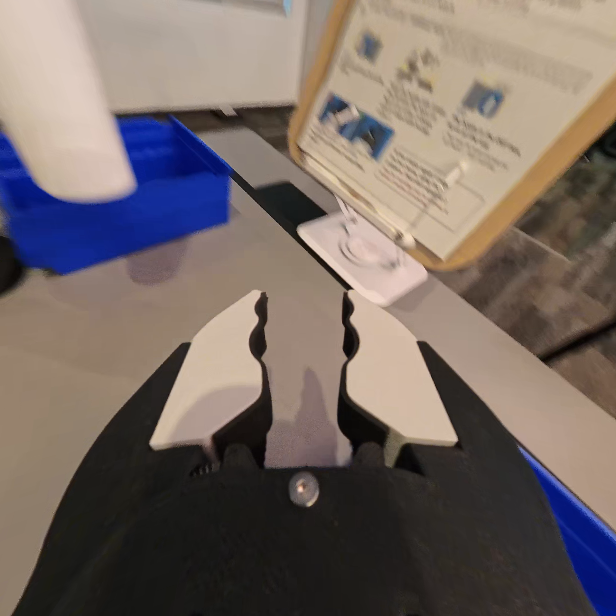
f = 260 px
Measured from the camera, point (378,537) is 4.4 centimetres away.
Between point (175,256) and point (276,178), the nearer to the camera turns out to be point (175,256).
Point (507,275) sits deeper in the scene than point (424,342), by 169.1 centimetres.
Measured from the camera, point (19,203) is 41.8 centimetres away.
